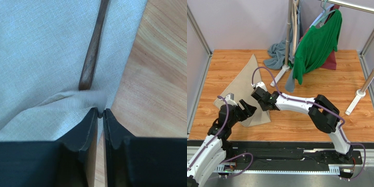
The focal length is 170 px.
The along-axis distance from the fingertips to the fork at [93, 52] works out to 5.0 cm.
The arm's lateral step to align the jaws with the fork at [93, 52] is 0.6 cm to the left.
